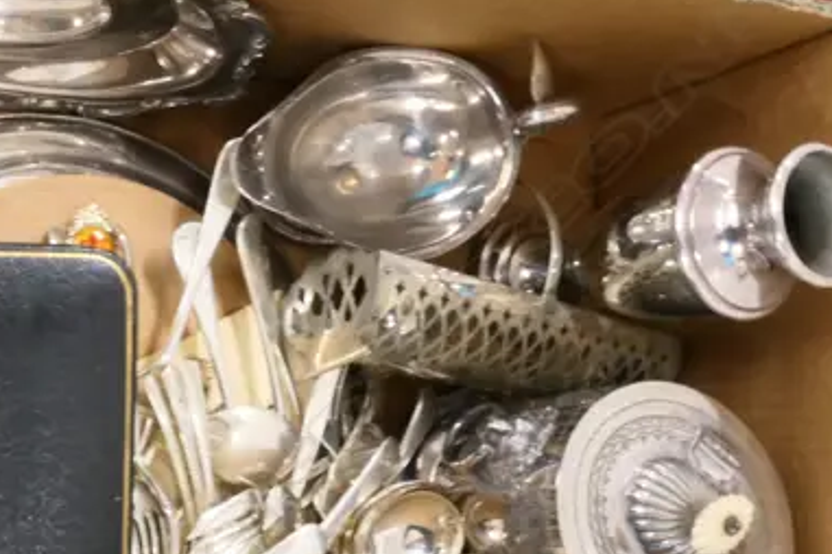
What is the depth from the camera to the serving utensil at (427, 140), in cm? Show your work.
Edges: (238, 189), (577, 104)
Real span across the view ≈ 17.5 cm
Span in the image = sqrt((577 - 238)^2 + (189 - 104)^2) = 349 px
Focal length ≈ 1480 px
Distance = focal length * real span / span in the image = 1480 * 17.5 / 349 = 74.2 cm
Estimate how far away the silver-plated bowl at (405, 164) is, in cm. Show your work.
Edges: (238, 189), (577, 104)
Real span across the view ≈ 17.5 cm
Span in the image = sqrt((577 - 238)^2 + (189 - 104)^2) = 349 px
Distance = focal length * real span / span in the image = 1480 * 17.5 / 349 = 74.2 cm
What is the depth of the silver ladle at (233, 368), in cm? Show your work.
Edges: (199, 222), (249, 487)
Real span across the view ≈ 13.1 cm
Span in the image = sqrt((249 - 199)^2 + (487 - 222)^2) = 270 px
Distance = focal length * real span / span in the image = 1480 * 13.1 / 270 = 71.8 cm
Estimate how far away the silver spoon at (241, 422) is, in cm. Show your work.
Edges: (199, 222), (247, 486)
Real span across the view ≈ 13.1 cm
Span in the image = sqrt((247 - 199)^2 + (486 - 222)^2) = 268 px
Distance = focal length * real span / span in the image = 1480 * 13.1 / 268 = 72.3 cm
